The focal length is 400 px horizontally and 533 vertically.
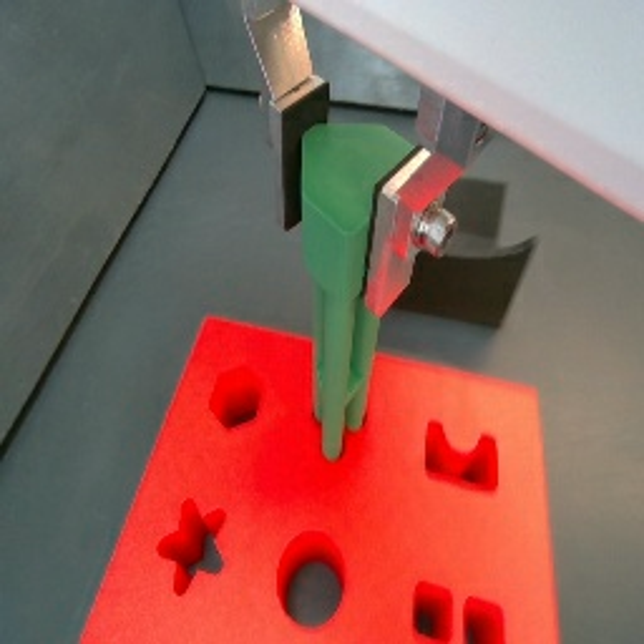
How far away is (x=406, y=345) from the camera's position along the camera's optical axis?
0.33 meters

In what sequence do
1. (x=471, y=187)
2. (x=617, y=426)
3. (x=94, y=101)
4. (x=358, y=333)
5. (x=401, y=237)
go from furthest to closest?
(x=94, y=101), (x=471, y=187), (x=617, y=426), (x=358, y=333), (x=401, y=237)

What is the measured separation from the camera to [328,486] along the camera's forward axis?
0.22 meters

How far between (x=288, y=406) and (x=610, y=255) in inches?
12.68

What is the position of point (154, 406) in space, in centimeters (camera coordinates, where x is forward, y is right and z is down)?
(31.1, -12.6, 4.8)

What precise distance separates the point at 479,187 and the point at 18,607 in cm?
43.0

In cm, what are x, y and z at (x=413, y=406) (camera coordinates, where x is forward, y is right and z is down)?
(24.5, 6.2, 3.8)

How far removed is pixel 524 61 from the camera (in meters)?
0.06

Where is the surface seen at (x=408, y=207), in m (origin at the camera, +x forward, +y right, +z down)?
(0.102, 0.025, -0.023)

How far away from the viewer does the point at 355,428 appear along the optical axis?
0.23m

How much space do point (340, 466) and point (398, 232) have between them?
0.478 ft

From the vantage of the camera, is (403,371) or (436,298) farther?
(436,298)

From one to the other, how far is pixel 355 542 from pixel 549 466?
15.6cm

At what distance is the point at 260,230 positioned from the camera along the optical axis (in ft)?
1.31

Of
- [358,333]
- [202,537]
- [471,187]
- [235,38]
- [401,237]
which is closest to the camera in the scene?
[401,237]

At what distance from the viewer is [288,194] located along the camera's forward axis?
0.13 m

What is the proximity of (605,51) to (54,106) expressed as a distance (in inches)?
16.81

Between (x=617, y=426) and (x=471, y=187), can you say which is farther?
(x=471, y=187)

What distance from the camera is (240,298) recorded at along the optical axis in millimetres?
358

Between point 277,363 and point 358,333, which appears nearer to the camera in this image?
point 358,333

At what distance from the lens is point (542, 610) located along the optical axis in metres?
0.19

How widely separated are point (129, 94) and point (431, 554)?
448 millimetres

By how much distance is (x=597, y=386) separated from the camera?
299 mm
